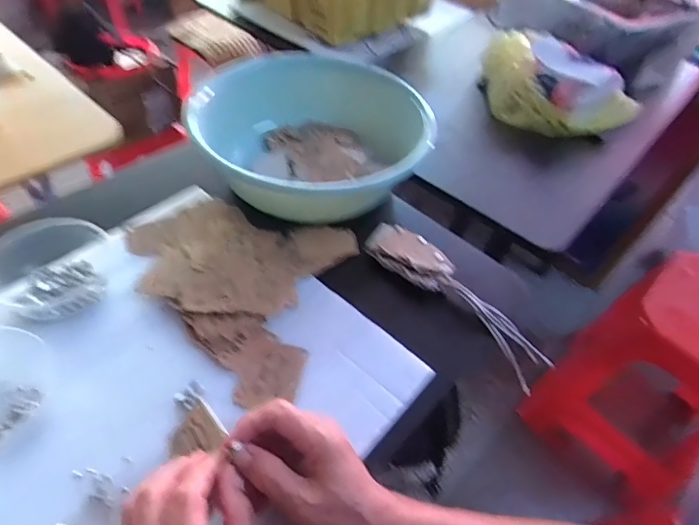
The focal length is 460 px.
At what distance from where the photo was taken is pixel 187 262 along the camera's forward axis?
0.494 metres

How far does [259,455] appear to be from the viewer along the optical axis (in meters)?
0.325

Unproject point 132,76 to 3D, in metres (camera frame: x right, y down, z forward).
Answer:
(-0.622, -0.532, 1.314)

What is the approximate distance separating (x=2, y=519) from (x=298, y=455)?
0.218m

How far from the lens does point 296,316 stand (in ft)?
1.551

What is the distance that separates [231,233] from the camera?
538mm

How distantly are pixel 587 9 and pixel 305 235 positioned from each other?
0.693 metres

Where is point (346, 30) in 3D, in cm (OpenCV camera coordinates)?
(-0.7, -50.2, 99.3)

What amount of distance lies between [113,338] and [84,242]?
0.354ft

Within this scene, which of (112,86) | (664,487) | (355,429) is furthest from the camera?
(112,86)

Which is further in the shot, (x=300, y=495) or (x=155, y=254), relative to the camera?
(x=155, y=254)

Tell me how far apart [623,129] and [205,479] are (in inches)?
32.86

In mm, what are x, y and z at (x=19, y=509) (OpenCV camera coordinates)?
(-243, 182, 337)

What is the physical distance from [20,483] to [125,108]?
4.056 feet

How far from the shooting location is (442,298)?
52.6cm

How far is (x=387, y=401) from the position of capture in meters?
0.425

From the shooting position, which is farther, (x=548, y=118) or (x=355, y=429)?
(x=548, y=118)

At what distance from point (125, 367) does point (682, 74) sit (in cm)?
134.8

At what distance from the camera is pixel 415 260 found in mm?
517

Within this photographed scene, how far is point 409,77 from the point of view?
37.70 inches

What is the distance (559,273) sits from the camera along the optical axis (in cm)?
148.8

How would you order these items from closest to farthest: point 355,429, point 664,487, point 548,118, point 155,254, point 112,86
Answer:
point 355,429, point 155,254, point 548,118, point 664,487, point 112,86
